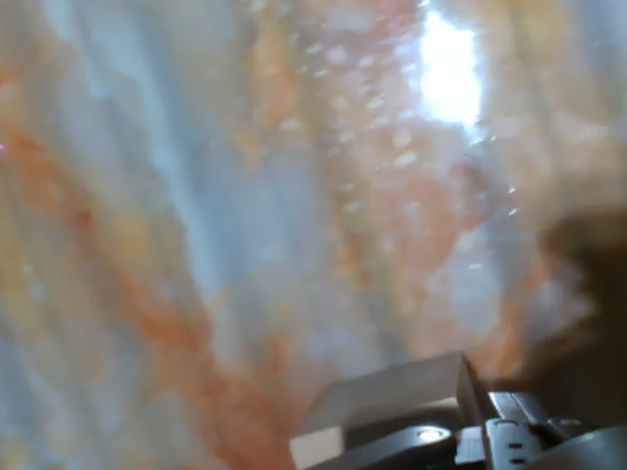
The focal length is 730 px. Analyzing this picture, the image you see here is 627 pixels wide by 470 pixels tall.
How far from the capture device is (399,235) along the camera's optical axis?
237 millimetres

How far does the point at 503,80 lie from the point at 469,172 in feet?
0.100

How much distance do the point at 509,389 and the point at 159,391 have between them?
0.121 metres

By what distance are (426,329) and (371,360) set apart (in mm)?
22

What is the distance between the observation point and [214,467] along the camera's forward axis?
0.261 m

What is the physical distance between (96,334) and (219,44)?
109 millimetres

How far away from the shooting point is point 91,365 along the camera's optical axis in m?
0.268

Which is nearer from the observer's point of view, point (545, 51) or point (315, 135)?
point (545, 51)

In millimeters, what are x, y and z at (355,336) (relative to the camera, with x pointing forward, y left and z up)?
(244, -14, -34)

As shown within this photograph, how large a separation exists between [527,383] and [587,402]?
0.020 meters

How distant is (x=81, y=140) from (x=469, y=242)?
0.136 m

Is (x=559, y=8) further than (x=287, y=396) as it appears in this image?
No

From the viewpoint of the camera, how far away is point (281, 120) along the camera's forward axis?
0.795 ft

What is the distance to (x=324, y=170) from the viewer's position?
24.1cm

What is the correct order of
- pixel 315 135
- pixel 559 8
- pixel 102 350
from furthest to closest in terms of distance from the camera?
pixel 102 350 > pixel 315 135 > pixel 559 8

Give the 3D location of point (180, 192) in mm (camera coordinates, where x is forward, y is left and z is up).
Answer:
(253, 44, 14)

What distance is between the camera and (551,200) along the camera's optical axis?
8.82 inches

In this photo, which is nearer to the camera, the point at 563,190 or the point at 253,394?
the point at 563,190

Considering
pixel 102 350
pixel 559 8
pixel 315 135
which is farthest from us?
pixel 102 350

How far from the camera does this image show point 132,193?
258mm

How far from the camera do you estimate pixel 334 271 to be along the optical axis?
0.244m

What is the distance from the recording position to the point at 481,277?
23.2 cm

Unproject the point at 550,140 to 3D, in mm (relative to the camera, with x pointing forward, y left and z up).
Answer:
(222, -73, 30)
